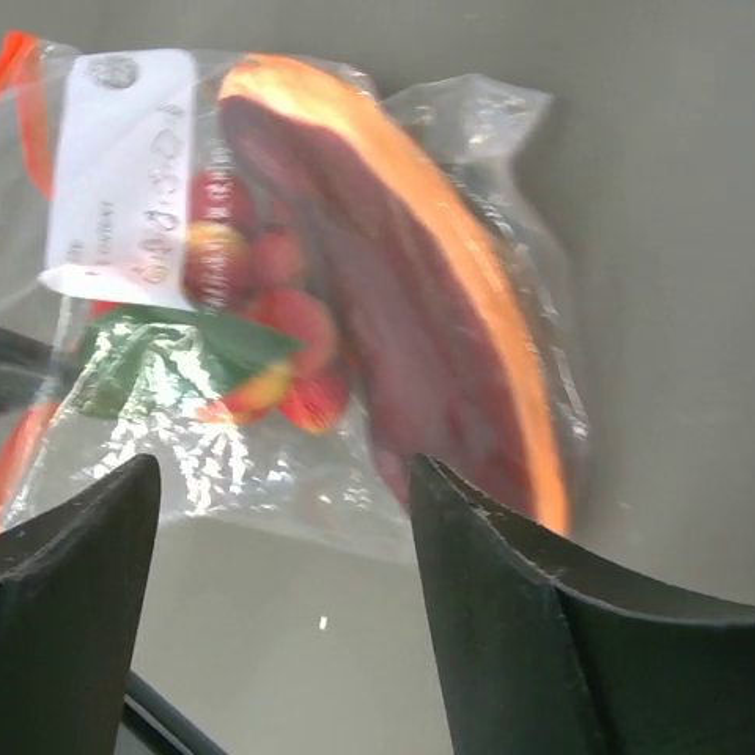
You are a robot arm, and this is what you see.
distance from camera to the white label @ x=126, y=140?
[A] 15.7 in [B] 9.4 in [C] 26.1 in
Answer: [B] 9.4 in
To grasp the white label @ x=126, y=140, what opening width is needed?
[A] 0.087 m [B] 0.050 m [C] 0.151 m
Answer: [B] 0.050 m
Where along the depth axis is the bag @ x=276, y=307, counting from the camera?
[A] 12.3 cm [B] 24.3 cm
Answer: [B] 24.3 cm
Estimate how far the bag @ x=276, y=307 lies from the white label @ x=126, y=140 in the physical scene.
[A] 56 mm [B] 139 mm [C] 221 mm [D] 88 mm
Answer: [D] 88 mm
